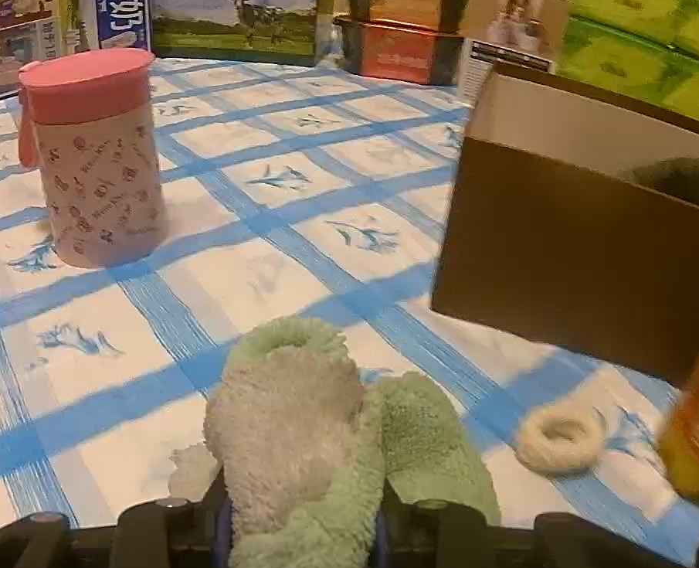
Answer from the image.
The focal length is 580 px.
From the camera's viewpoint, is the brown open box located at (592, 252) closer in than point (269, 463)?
no
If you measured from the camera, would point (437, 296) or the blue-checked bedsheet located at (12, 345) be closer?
blue-checked bedsheet located at (12, 345)
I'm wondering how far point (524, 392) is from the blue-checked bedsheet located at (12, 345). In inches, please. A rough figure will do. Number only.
12
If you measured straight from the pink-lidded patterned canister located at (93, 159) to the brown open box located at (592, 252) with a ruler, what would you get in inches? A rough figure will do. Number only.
12
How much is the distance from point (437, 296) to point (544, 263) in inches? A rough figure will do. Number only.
3
